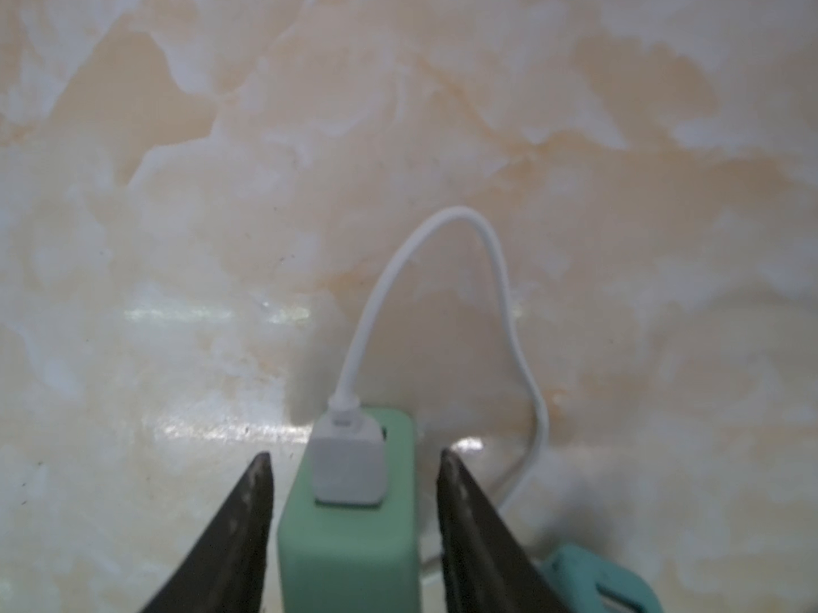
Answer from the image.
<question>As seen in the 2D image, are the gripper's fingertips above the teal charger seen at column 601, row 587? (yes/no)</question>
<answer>yes</answer>
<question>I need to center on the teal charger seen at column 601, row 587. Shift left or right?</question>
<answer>right</answer>
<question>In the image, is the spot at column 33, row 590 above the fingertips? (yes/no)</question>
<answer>no</answer>
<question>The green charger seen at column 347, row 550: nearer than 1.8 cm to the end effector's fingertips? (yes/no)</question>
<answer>no</answer>
